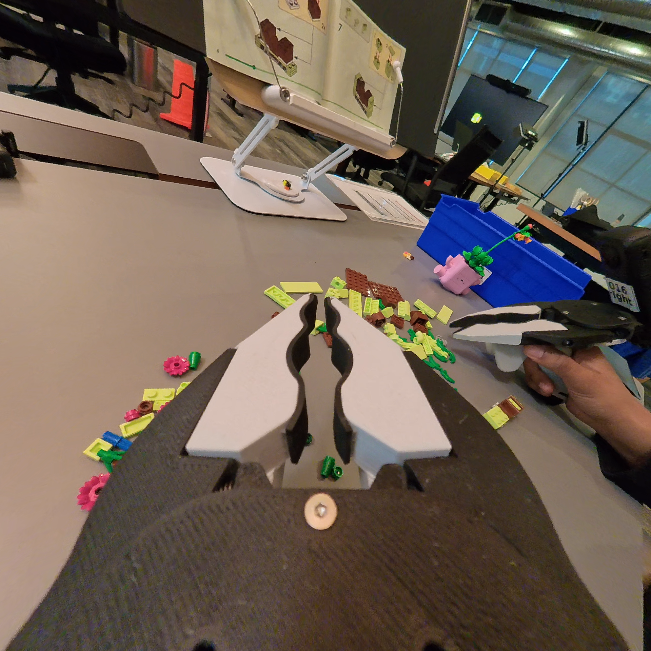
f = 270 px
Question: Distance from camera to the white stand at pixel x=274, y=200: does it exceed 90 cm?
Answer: No

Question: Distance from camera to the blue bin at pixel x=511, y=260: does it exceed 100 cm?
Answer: No

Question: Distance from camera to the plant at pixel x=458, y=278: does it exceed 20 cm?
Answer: Yes

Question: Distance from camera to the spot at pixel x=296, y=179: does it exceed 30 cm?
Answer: Yes

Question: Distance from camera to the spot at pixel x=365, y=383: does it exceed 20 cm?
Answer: No

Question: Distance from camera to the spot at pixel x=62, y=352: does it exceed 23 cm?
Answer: No

